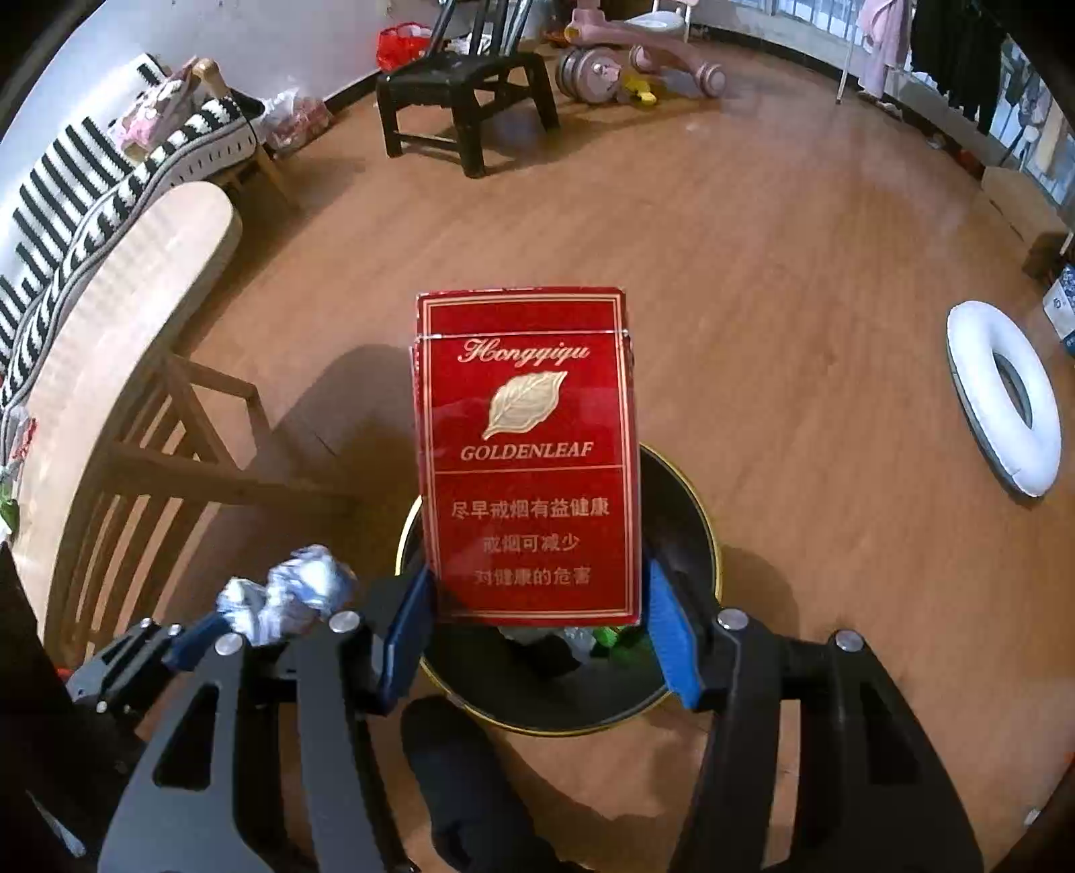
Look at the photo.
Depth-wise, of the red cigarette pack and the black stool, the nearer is the red cigarette pack.
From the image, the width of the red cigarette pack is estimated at 2.2 inches.
